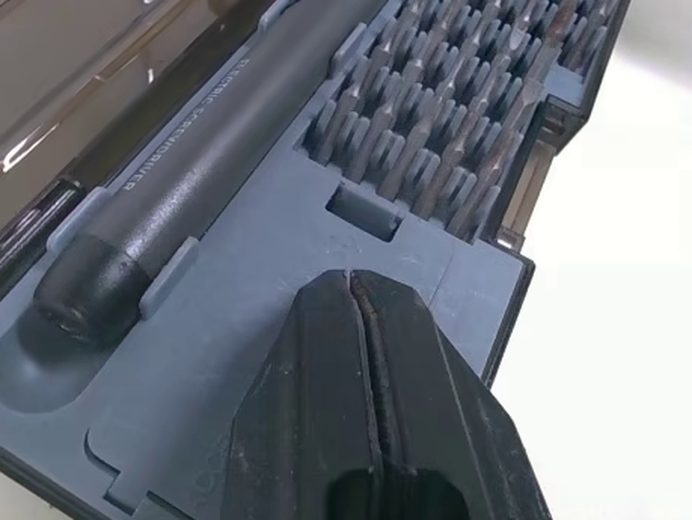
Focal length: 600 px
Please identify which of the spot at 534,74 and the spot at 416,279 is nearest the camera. the spot at 416,279
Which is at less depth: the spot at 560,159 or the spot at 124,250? the spot at 124,250
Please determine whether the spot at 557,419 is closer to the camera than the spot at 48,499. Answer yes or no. no
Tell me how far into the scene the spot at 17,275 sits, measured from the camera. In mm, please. 98 millimeters
